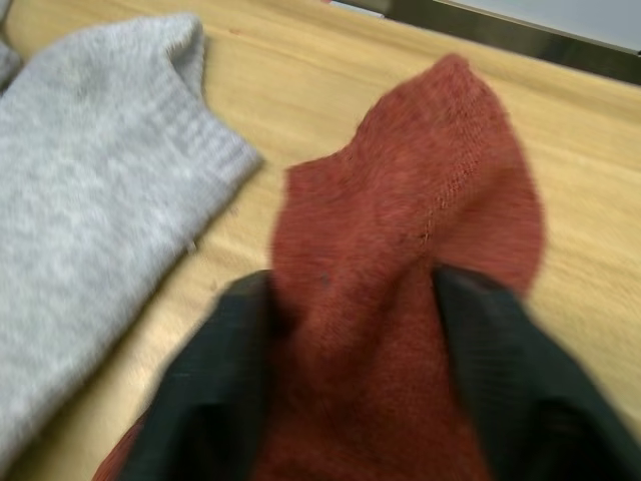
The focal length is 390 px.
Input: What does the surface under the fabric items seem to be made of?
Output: It seems to be made of light-coloured wood.
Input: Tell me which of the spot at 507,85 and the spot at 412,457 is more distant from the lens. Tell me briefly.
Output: the spot at 507,85
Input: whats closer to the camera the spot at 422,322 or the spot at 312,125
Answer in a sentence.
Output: The nearer one is the spot at 422,322.
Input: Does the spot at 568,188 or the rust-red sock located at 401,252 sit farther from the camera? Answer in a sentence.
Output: The more distant is the spot at 568,188.
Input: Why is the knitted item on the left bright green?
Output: It isn't green; it's light grey.
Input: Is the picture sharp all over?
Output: No, the picture is somewhat blurry, especially the dark gripper fingers near the bottom.
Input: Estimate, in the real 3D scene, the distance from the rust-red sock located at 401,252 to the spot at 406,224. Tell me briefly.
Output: Just about 6 millimeters.
